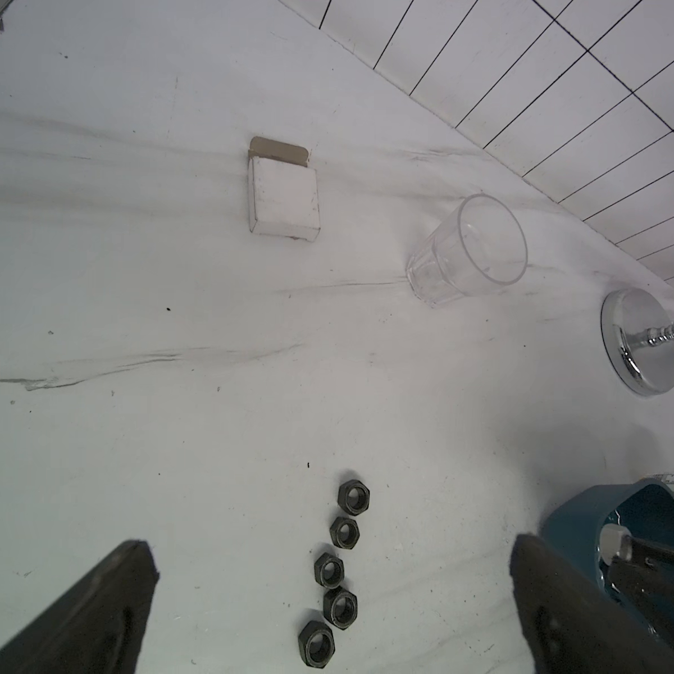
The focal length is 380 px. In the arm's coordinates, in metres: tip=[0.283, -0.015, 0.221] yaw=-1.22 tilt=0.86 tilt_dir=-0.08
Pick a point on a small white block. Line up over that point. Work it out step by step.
Small white block: at (285, 214)
Spot straight below the gripper: (192, 491)
Gap right in the picture ~ 0.058 m
Gap up in the picture ~ 0.217 m
Picture right, in the arm's axes = (cos(yaw), sin(yaw)) = (cos(-1.22), sin(-1.22)) = (0.344, -0.939)
Picture up, in the arm's axes = (-sin(yaw), cos(yaw)) = (0.939, 0.344)
Move = gap right * picture right + gap up * picture up = 0.058 * (0.344, -0.939) + 0.217 * (0.939, 0.344) = (0.224, 0.020) m
Goal = tip + move = (0.283, -0.015) + (0.224, 0.020) = (0.507, 0.005) m
Distance to move = sqrt(0.224**2 + 0.020**2) = 0.225 m
Lined up before the move (within 0.02 m)? 0.225 >= 0.02, so no
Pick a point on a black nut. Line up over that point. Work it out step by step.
Black nut: at (315, 637)
Spot straight below the gripper: (192, 491)
Gap right in the picture ~ 0.097 m
Gap up in the picture ~ -0.099 m
Picture right, in the arm's axes = (cos(yaw), sin(yaw)) = (cos(-1.22), sin(-1.22)) = (0.344, -0.939)
Picture up, in the arm's axes = (-sin(yaw), cos(yaw)) = (0.939, 0.344)
Move = gap right * picture right + gap up * picture up = 0.097 * (0.344, -0.939) + (-0.099) * (0.939, 0.344) = (-0.060, -0.125) m
Goal = tip + move = (0.283, -0.015) + (-0.060, -0.125) = (0.223, -0.140) m
Distance to move = sqrt((-0.060)**2 + (-0.125)**2) = 0.139 m
Lined up before the move (within 0.02 m)? 0.139 >= 0.02, so no
